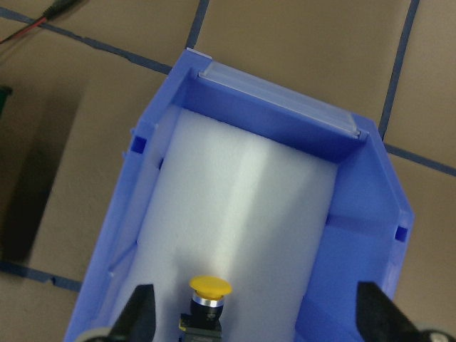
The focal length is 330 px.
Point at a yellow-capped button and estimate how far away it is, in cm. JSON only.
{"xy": [211, 288], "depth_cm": 28.9}
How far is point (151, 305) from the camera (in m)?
0.140
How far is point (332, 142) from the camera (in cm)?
32.0
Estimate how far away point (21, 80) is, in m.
0.337
